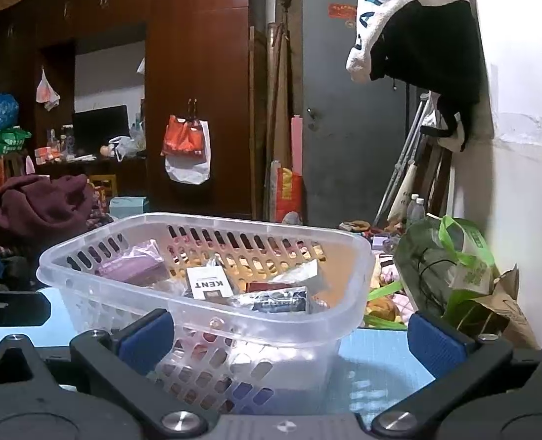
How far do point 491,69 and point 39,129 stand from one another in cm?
325.2

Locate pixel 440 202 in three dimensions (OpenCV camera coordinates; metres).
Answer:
(0.739, -0.080, 1.491)

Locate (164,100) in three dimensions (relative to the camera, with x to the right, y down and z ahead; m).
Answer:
(-0.756, -0.835, 2.430)

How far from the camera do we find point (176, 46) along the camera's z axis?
2.309m

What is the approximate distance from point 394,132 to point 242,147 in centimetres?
111.8

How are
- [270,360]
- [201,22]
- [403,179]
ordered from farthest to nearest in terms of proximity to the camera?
[201,22] → [403,179] → [270,360]

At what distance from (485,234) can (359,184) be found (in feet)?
5.297

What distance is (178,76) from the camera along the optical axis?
236.7 centimetres

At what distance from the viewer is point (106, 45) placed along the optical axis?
8.930 feet

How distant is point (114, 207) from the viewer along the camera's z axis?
251.6 cm

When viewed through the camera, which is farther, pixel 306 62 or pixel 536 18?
pixel 306 62

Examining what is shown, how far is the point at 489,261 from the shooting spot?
922 mm

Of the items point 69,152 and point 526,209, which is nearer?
point 526,209

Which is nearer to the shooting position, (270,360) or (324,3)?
(270,360)

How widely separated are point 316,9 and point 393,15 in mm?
1652

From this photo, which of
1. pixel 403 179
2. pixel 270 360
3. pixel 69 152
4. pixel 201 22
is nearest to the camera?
pixel 270 360

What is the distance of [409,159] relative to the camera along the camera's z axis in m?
1.750

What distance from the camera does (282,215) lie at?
2.661 metres

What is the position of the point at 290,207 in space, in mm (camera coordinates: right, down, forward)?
(136, -89, 2658)

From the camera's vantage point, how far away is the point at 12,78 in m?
2.592

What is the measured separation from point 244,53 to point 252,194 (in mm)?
968

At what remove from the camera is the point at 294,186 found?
2.643 metres

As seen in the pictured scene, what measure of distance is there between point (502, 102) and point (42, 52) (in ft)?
11.027
